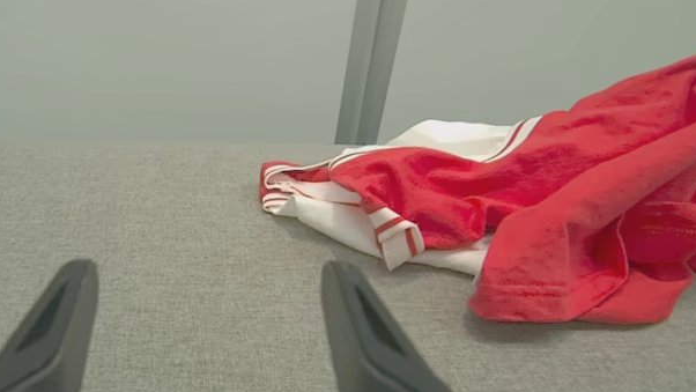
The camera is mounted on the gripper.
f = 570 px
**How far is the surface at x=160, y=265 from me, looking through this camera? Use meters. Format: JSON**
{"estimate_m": 0.305}

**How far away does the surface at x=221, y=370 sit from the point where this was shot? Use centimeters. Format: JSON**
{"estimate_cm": 24.8}

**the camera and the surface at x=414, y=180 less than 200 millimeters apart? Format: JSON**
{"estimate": false}

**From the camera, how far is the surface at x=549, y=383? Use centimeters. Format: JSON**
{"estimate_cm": 28.4}

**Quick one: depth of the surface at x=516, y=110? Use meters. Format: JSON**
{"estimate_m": 0.921}

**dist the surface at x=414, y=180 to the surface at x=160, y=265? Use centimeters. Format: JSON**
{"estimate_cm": 14.9}

